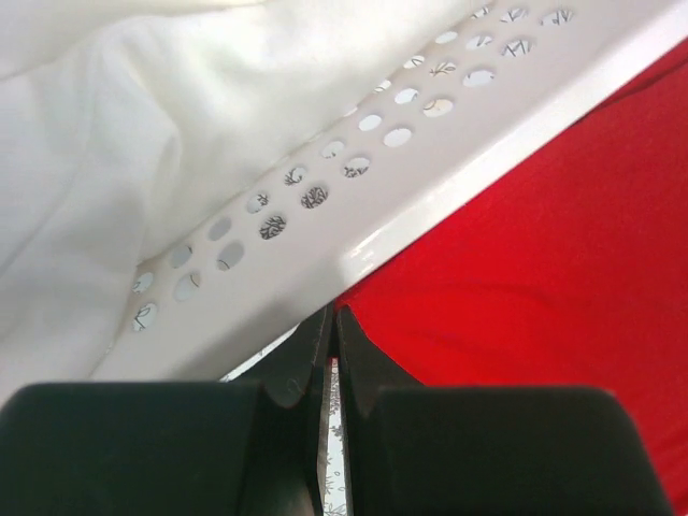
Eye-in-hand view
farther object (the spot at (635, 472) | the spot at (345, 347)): spot at (345, 347)
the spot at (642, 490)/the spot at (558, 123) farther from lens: spot at (558, 123)
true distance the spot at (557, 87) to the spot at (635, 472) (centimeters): 9
